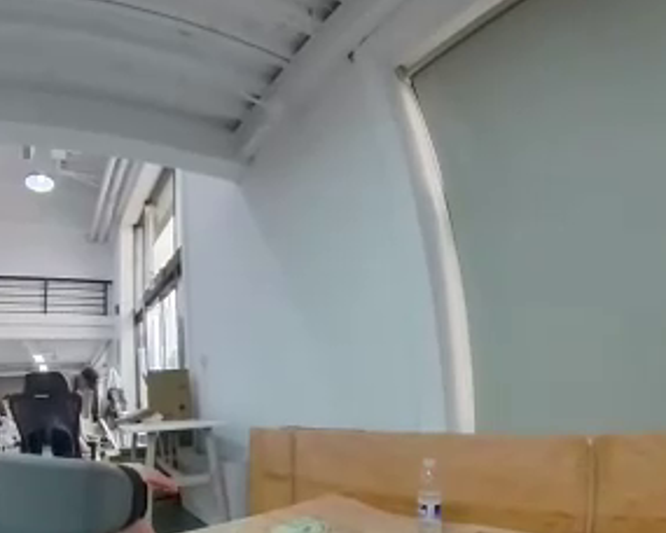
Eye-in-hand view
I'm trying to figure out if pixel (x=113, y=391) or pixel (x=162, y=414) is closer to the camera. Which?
pixel (x=162, y=414)
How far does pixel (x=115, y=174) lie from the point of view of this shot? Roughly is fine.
5.3 metres
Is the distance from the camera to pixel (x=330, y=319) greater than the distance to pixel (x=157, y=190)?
no
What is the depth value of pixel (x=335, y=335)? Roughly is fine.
1.6 metres
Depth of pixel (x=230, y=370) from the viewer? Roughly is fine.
2.2 metres
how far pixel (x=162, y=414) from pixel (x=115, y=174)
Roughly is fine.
4.6 metres
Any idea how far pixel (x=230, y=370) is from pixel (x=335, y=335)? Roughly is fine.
1.0 metres
